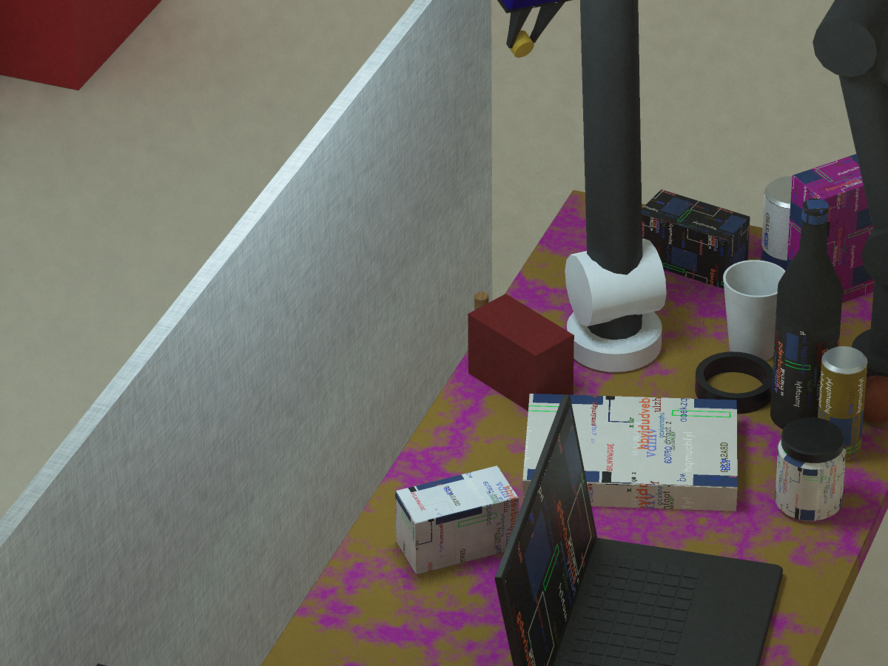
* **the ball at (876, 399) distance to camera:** 3.88 m
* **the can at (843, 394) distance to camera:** 3.80 m
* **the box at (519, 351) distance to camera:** 3.91 m
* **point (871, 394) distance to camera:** 3.88 m
